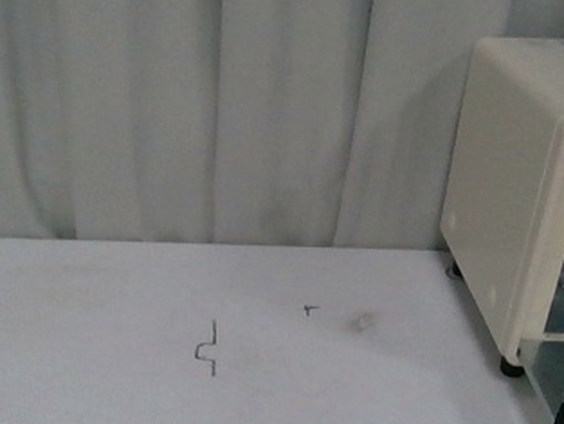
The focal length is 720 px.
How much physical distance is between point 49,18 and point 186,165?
15.9 centimetres

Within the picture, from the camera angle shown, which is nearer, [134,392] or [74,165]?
[134,392]

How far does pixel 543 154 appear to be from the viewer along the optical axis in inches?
18.12

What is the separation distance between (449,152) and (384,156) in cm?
5.4

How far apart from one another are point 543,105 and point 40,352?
390mm

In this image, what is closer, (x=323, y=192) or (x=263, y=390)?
(x=263, y=390)

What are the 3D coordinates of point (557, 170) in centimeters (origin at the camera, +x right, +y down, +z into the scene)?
(16.4, -2.4, 44.2)

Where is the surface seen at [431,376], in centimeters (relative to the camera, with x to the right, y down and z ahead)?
(11.0, 12.1, 53.0)

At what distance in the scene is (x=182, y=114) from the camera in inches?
23.69

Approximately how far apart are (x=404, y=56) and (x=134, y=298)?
293 mm

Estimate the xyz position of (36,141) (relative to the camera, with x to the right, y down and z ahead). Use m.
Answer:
(-0.209, -0.060, 0.608)

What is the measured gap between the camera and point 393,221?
0.65m

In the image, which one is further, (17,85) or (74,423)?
(17,85)

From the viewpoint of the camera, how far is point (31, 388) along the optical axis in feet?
1.61

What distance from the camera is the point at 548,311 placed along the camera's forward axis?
0.48 m

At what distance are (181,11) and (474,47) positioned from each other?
22.8 centimetres

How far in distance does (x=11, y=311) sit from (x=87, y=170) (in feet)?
0.45

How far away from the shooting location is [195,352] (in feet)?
1.77

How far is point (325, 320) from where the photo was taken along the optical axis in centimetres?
58.6

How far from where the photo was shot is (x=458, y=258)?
0.60 meters

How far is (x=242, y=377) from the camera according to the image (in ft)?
1.69
